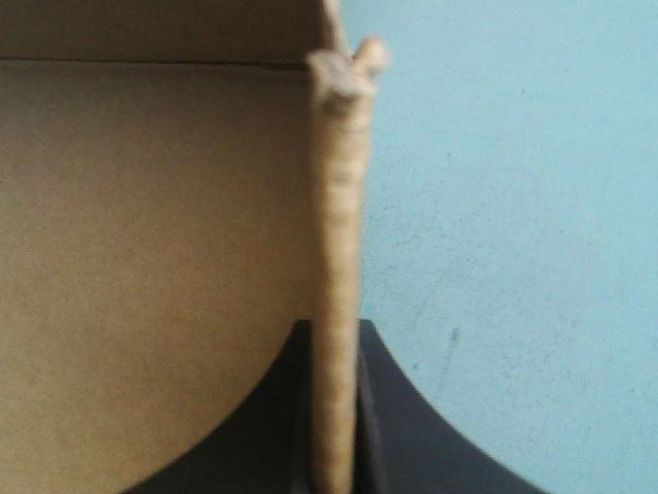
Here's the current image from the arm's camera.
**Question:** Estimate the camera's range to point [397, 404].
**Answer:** 8.3 centimetres.

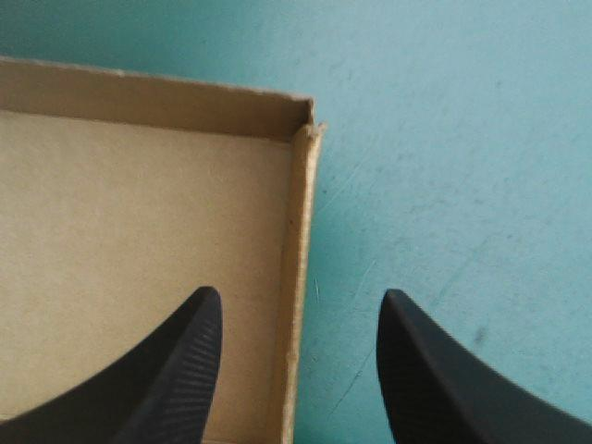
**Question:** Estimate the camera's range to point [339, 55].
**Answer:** 26.1 centimetres.

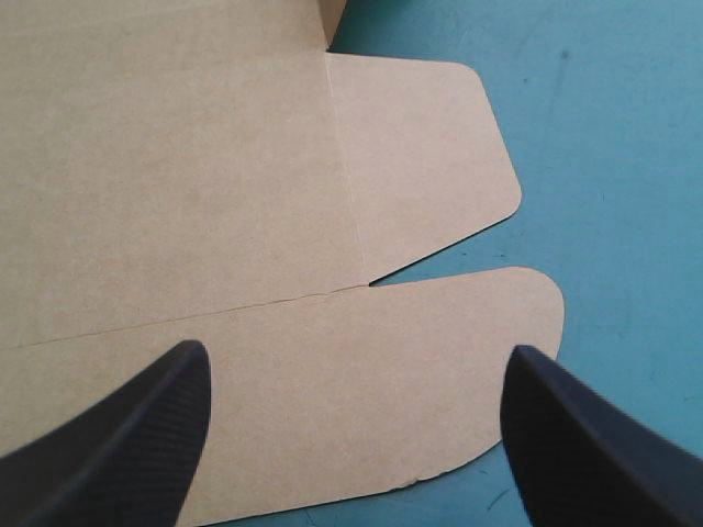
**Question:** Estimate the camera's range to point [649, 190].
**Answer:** 31.2 centimetres.

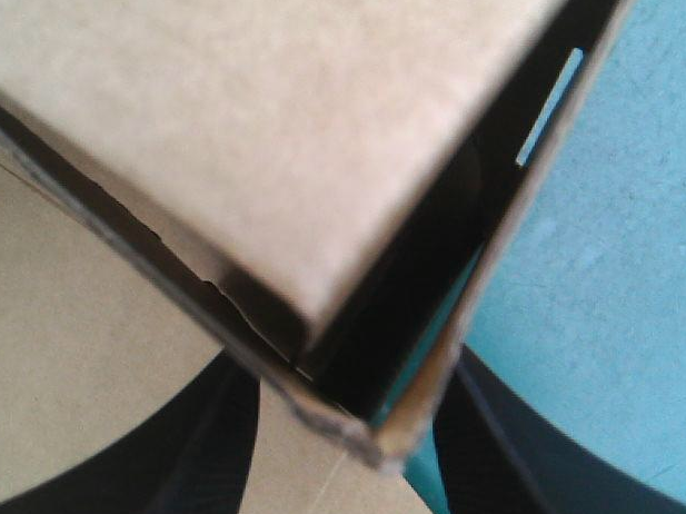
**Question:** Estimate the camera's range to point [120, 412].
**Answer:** 27.1 centimetres.

